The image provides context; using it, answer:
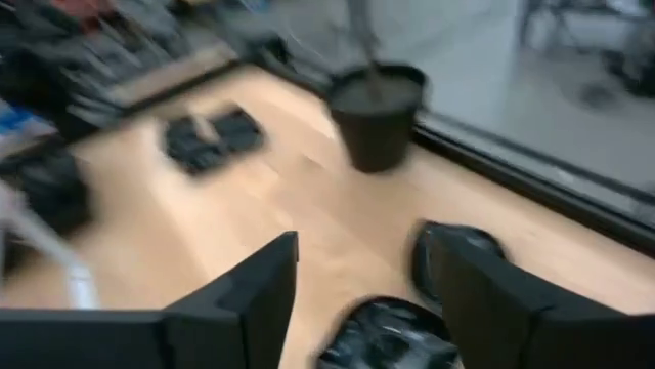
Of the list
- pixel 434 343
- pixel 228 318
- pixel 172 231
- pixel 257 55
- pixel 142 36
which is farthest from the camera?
pixel 142 36

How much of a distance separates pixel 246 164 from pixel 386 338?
31.0 centimetres

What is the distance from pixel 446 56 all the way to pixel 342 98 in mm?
2405

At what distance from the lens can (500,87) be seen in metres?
2.02

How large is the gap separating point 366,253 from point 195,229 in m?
0.20

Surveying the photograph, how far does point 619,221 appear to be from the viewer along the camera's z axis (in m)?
0.28

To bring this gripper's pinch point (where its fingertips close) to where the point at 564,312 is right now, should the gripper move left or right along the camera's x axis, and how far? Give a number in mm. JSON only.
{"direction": "right", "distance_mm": 31}

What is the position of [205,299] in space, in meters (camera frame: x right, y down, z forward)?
(-0.023, 0.021, 0.063)

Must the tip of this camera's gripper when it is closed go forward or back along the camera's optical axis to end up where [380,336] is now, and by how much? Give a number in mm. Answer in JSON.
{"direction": "forward", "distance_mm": 127}

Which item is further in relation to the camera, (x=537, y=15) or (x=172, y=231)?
(x=537, y=15)

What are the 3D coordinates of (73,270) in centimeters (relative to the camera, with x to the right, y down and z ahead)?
(-28.0, 9.1, 36.1)

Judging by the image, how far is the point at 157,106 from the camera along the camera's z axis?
2.127ft

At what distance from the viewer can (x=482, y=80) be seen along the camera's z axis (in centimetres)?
211.8

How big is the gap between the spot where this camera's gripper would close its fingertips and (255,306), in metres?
0.05

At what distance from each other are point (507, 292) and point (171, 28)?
2.40 metres

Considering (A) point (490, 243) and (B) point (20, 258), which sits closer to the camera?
(A) point (490, 243)

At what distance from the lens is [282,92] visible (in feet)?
1.99

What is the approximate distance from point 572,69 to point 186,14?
8.623 ft

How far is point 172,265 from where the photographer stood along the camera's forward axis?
0.35m

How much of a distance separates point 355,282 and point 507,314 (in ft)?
0.80

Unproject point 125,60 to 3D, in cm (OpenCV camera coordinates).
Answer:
(-119.8, -74.3, 194.4)

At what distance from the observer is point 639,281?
0.26 meters

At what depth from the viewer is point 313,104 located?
556 mm

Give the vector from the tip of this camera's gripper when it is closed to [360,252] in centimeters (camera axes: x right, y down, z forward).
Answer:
(2.1, 4.5, 21.4)

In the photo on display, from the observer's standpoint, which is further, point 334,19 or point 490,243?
point 334,19

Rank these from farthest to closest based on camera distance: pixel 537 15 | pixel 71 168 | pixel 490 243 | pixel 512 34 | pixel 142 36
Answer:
pixel 512 34, pixel 537 15, pixel 142 36, pixel 71 168, pixel 490 243

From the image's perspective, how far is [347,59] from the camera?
2.58m
